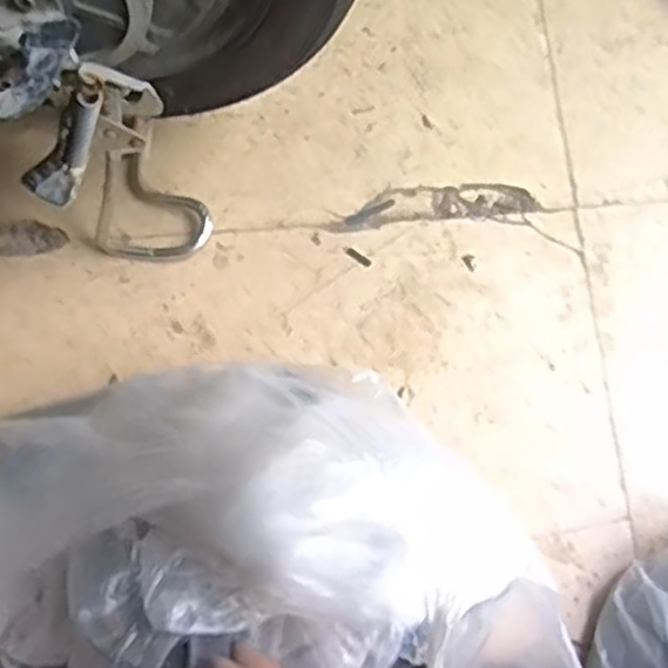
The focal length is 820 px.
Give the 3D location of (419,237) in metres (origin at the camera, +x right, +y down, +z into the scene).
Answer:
(0.068, -0.077, 0.683)

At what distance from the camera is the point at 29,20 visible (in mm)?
446

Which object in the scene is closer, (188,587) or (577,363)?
(188,587)

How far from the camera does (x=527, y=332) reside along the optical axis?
0.65m

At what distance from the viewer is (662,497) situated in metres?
0.61

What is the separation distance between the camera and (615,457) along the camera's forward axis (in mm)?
627

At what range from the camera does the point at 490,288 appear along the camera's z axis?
0.67 metres

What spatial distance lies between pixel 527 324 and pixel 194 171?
299 millimetres

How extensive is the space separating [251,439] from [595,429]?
33.7cm

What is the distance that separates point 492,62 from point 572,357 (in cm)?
27.2

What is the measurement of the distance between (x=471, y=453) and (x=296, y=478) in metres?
0.28

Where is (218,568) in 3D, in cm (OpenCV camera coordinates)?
(-5.8, 11.8, 40.2)

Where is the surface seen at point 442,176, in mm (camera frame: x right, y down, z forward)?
(88, -129, 705)

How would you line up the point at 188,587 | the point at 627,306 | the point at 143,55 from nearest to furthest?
the point at 188,587 < the point at 143,55 < the point at 627,306

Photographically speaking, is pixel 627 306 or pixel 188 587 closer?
pixel 188 587

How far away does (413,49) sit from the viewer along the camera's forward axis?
745 mm

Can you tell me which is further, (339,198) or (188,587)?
(339,198)

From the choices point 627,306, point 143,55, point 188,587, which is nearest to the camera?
point 188,587

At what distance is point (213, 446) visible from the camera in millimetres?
413

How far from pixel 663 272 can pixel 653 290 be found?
0.02m

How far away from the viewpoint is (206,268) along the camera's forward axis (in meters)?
0.67

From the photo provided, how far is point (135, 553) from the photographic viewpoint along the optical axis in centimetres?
41.8

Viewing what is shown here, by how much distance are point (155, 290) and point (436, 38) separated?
332 millimetres
